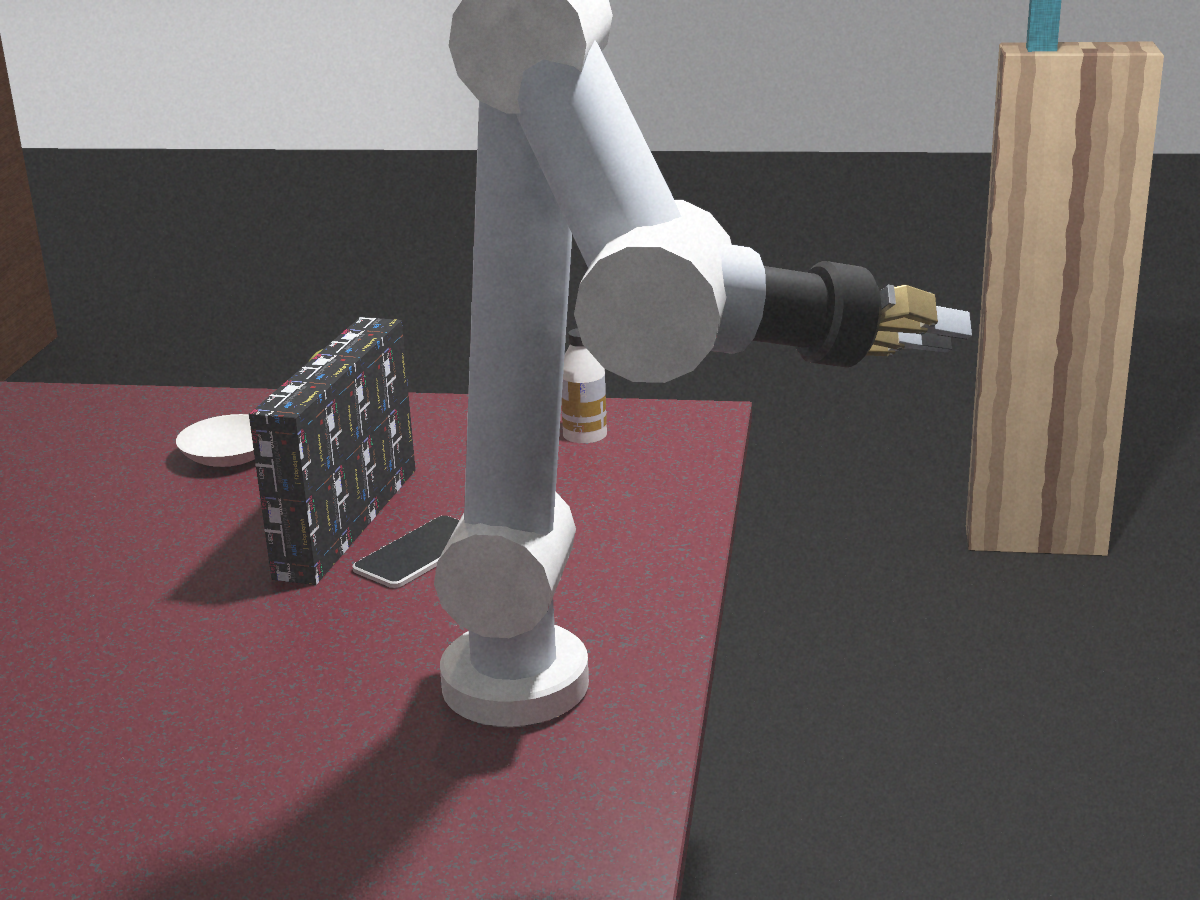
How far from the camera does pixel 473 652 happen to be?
151.0 cm

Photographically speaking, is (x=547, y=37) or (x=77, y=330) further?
(x=77, y=330)

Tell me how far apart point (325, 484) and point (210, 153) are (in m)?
5.21

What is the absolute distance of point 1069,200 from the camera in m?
3.08

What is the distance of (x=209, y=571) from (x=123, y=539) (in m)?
0.14

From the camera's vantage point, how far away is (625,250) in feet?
3.79

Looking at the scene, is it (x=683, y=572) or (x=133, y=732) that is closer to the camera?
(x=133, y=732)

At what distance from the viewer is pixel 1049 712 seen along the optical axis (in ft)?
9.50

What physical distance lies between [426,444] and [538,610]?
0.65 m

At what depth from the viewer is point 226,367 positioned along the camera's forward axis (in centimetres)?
451.4

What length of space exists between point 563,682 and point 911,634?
177.7 centimetres

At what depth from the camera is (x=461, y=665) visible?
152.2 cm

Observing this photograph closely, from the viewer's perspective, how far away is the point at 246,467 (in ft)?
6.59

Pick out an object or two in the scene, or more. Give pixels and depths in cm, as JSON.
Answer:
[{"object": "bowl", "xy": [218, 441], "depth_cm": 206.6}, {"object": "phone", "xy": [408, 554], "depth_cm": 177.6}]

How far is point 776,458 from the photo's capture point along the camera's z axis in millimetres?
3871

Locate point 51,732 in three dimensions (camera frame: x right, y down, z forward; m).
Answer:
(-0.507, 0.261, 1.507)

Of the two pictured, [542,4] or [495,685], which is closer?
[542,4]

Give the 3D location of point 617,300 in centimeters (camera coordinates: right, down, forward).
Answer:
(1.3, -10.8, 117.3)
